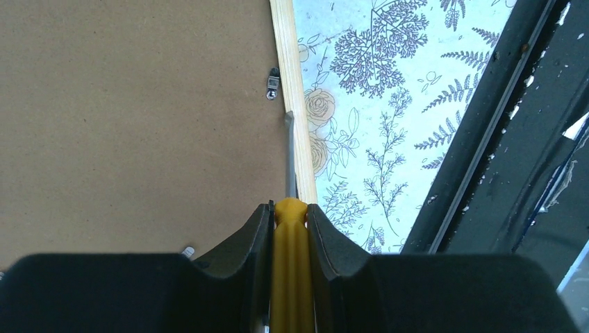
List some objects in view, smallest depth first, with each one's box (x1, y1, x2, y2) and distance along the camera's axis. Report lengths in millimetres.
1. wooden frame strip: [270, 0, 317, 204]; 205 mm
2. small metal clip: [266, 67, 280, 101]; 219 mm

